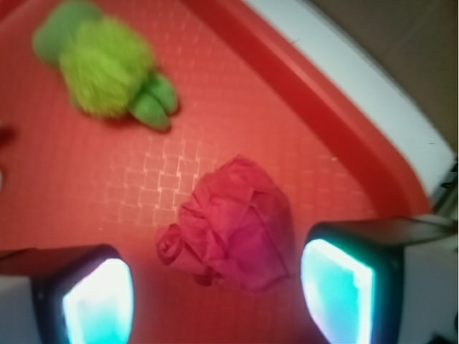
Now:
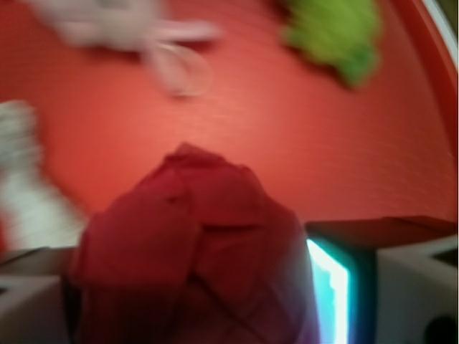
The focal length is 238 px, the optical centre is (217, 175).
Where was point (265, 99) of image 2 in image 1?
[71, 174]
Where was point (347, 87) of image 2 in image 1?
[164, 131]
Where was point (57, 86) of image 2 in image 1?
out of view
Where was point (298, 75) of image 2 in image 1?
[103, 136]
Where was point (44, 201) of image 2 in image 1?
out of view
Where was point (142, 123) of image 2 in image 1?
out of view
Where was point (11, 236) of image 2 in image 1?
out of view
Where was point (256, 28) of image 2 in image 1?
[49, 103]
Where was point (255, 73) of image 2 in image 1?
[55, 150]
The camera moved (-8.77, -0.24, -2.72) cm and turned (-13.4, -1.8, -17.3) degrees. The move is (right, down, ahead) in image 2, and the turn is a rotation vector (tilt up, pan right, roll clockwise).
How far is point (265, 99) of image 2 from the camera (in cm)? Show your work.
Same point in image 1: (71, 174)
Lens distortion: small
Without the rotation = (71, 174) rotated by (13.4, 1.8, 17.3) degrees = (90, 74)
Disparity in x = 90 - 265 = -175 px
Pixels from centre = 90 - 217 = -127 px
Depth = (focal length * move right - pixels from centre * move ahead) / disparity = (238 * (-8.77) - (-127) * (-2.72)) / (-175) = (-2087.26 - 345.44) / (-175) = -2432.7 / (-175) = 13.9 cm
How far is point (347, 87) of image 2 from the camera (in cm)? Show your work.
Same point in image 1: (164, 131)
Lens distortion: small
Without the rotation = (164, 131) rotated by (13.4, 1.8, 17.3) degrees = (193, 57)
Disparity in x = 193 - 347 = -154 px
Pixels from centre = 193 - 217 = -24 px
Depth = (focal length * move right - pixels from centre * move ahead) / disparity = (238 * (-8.77) - (-24) * (-2.72)) / (-154) = (-2087.26 - 65.28) / (-154) = -2152.54 / (-154) = 14.0 cm
